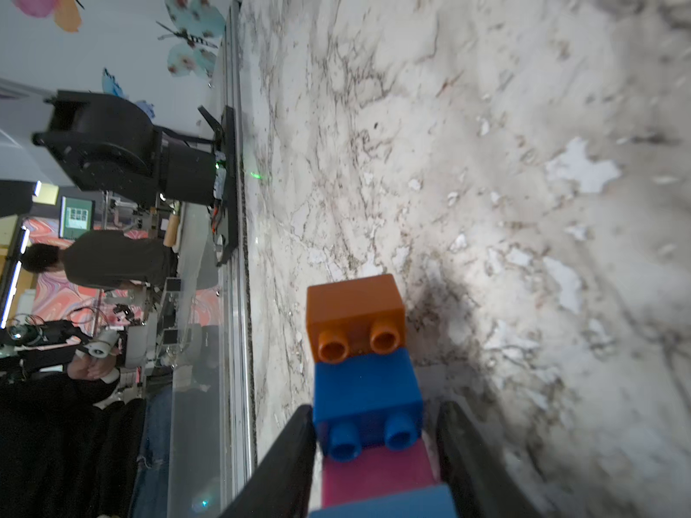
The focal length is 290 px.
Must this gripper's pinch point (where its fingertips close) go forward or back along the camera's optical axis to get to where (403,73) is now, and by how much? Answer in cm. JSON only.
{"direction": "forward", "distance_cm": 3.5}

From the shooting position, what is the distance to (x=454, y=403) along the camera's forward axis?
8.8cm

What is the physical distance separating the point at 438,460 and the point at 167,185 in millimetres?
367

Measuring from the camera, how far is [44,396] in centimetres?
87.3

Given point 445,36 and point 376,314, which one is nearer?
point 376,314

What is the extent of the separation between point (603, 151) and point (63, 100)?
1.368 ft

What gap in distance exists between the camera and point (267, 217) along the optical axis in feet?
0.891

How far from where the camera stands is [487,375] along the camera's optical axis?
8.7 cm

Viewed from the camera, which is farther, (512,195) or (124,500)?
(124,500)

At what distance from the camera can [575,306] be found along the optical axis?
0.069 m

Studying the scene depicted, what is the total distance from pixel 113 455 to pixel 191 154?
917 mm

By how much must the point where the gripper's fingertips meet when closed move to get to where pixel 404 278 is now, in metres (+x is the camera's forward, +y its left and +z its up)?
(0.025, -0.016, 0.043)

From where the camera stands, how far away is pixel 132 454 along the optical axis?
87.6 centimetres

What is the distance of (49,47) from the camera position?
51.4cm

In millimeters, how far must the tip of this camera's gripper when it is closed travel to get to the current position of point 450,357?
34

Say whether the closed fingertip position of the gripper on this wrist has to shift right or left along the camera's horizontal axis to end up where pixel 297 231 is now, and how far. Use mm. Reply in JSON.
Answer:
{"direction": "left", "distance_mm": 43}

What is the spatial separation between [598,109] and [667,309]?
0.047 meters

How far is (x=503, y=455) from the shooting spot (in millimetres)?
81

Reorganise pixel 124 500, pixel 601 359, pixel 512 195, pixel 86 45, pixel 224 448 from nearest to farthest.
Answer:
pixel 601 359
pixel 512 195
pixel 224 448
pixel 86 45
pixel 124 500

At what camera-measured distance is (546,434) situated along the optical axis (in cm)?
7.2

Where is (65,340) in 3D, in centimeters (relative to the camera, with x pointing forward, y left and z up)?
(80.4, 70.7, -19.3)

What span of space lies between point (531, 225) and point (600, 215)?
16 mm

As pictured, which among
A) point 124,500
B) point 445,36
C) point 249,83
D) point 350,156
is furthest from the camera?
point 124,500

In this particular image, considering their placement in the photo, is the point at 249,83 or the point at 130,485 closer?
the point at 249,83

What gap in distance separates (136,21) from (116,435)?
0.982 metres

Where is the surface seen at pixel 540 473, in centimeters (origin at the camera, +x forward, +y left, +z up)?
(7.3, -5.2, -5.3)

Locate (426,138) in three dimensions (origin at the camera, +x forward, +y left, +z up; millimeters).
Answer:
(115, -33, 45)
